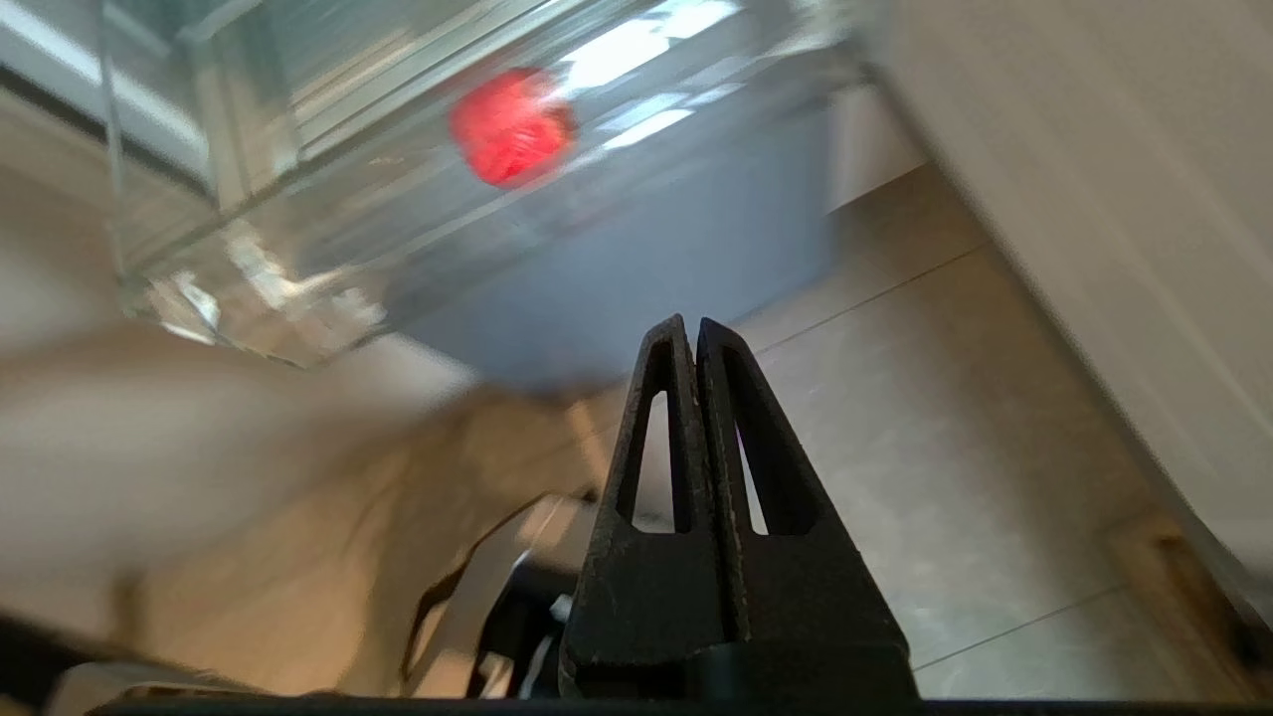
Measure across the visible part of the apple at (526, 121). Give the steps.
Actual span ≈ 7.6 cm
Endpoints: (462, 156), (566, 101)
Span in pixels = √((566 − 462)² + (156 − 101)²) = 118 px
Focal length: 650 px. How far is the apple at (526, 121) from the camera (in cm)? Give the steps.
Depth = focal length × actual span / span in pixels = 650 × 7.6 / 118 = 41.9 cm
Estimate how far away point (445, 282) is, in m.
0.48
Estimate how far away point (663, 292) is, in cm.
100.9
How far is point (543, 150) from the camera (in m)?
0.44
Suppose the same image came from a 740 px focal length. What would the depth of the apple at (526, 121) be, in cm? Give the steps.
Depth = focal length × actual span / span in pixels = 740 × 7.6 / 118 = 47.7 cm
